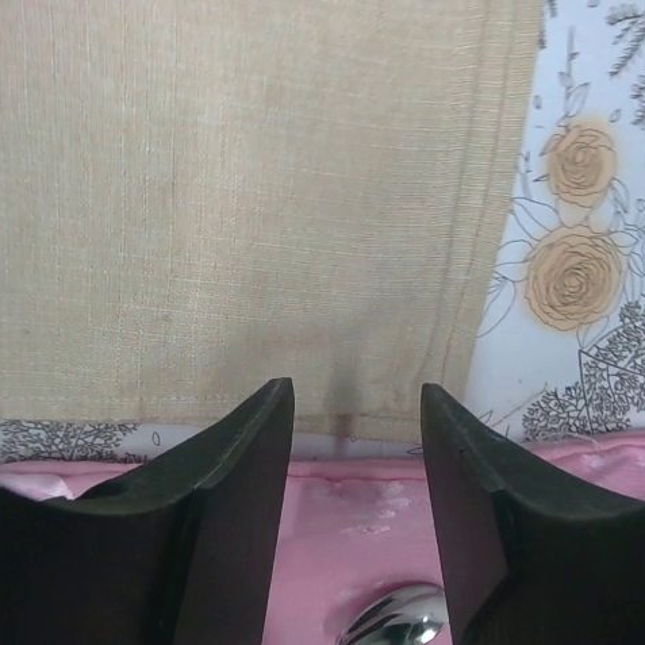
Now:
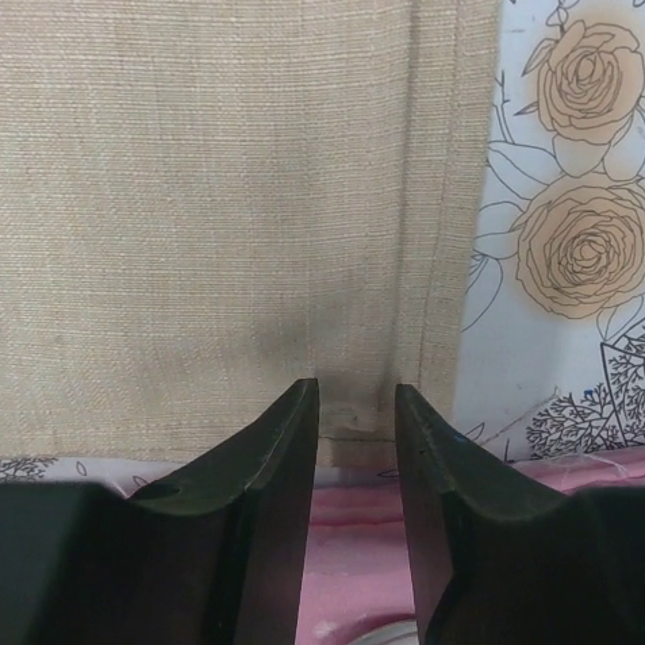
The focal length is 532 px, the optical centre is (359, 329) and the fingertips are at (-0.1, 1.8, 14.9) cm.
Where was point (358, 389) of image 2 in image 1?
[399, 376]
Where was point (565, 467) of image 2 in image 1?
[555, 443]
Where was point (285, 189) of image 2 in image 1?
[368, 217]
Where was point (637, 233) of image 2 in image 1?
[607, 271]
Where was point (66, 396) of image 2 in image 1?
[160, 368]
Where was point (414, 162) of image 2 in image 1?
[460, 207]
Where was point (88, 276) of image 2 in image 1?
[201, 268]
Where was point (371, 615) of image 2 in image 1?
[391, 581]
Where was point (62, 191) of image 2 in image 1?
[196, 199]
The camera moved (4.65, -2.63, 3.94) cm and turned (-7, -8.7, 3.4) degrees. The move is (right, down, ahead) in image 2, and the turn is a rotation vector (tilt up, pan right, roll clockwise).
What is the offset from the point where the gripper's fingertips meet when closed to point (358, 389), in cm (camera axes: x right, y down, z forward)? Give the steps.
Match in image 1: (399, 376)
Lens distortion: small
Without the rotation = (399, 376) rotated by (7, 8.7, -3.4) degrees = (482, 306)
Disparity in x = 482 - 358 = 124 px
Pixels from centre = 482 - 359 = 123 px
Depth = (focal length * move right - pixels from centre * move ahead) / disparity = (532 * 4.65 - 123 * 3.94) / 124 = (2473.8 - 484.62) / 124 = 1989.18 / 124 = 16.0 cm
Right of the camera = (x - centre x) * depth / focal length = (358 - 359) * 16.0 / 532 = 0.0 cm
Down from the camera = (y - centre y) * depth / focal length = (389 - 329) * 16.0 / 532 = 1.8 cm
Offset = (right, down, depth) - fingertips = (0.0, 1.8, 16.0) - (-0.1, 1.8, 14.9) = (0.1, 0.0, 1.1) cm
If I closed now, would that point be between the fingertips? maybe
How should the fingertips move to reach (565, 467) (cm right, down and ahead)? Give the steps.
Match in image 1: (555, 443)
Lens distortion: small
Without the rotation = (555, 443) rotated by (7, 8.7, -3.4) degrees = (653, 367)
Disparity in y = 367 - 467 = -100 px
Pixels from centre = 367 - 329 = 38 px
Depth = (focal length * move down - pixels from centre * move ahead) / disparity = (532 * (-2.63) - 38 * 3.94) / (-100) = (-1399.16 - 149.72) / (-100) = -1548.88 / (-100) = 15.5 cm
Right of the camera = (x - centre x) * depth / focal length = (565 - 359) * 15.5 / 532 = 6.0 cm
Down from the camera = (y - centre y) * depth / focal length = (467 - 329) * 15.5 / 532 = 4.0 cm
Offset = (right, down, depth) - fingertips = (6.0, 4.0, 15.5) - (-0.1, 1.8, 14.9) = (6.1, 2.2, 0.6) cm
If I closed now, would that point be between the fingertips? no
